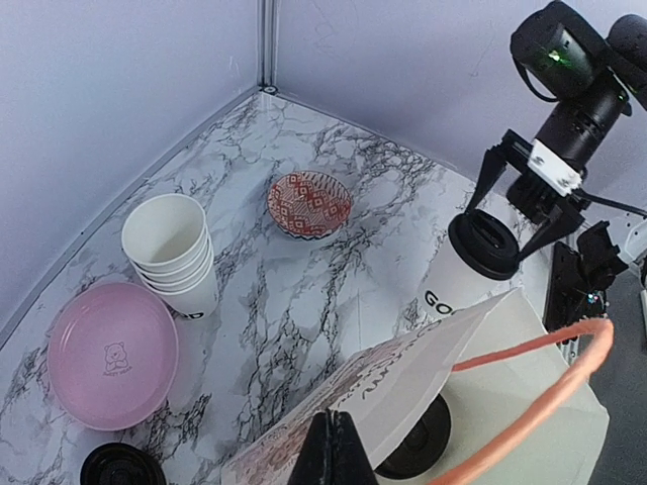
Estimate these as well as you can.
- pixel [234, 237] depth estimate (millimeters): 494
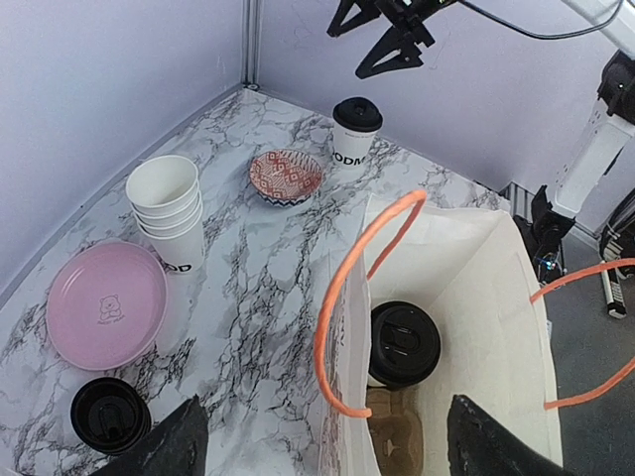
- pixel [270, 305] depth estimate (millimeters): 455
